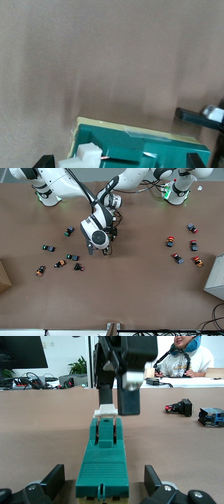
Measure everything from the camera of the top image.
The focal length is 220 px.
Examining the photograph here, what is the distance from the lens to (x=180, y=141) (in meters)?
0.20

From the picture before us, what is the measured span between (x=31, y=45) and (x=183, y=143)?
0.496ft

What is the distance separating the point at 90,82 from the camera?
0.619 ft

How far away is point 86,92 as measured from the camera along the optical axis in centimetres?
19.0

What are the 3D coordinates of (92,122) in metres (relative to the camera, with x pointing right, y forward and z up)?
(-0.015, 0.188, -0.032)

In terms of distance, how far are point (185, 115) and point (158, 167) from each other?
50 millimetres

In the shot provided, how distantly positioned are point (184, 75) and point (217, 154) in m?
0.10

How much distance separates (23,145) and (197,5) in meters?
0.19

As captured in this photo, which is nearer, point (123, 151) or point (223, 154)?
point (123, 151)

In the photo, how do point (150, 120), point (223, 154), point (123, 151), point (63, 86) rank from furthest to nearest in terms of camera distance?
1. point (223, 154)
2. point (150, 120)
3. point (63, 86)
4. point (123, 151)

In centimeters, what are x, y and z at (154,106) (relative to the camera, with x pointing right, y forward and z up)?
(4.0, 20.4, -2.1)

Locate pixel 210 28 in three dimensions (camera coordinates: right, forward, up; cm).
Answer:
(9.4, 20.0, 5.3)

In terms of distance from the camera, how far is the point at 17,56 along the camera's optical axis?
0.574ft

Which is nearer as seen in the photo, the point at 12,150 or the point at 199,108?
the point at 12,150

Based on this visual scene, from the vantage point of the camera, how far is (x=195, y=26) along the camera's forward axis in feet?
0.64

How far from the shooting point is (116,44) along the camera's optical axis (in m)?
0.19

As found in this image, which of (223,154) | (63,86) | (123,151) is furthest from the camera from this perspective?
(223,154)

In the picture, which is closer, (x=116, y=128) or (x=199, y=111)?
(x=116, y=128)

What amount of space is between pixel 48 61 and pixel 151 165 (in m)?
0.12

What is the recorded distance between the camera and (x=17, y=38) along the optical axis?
0.565ft

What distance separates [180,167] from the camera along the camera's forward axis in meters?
0.18

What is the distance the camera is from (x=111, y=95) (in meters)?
0.19

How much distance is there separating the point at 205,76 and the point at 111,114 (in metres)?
0.10
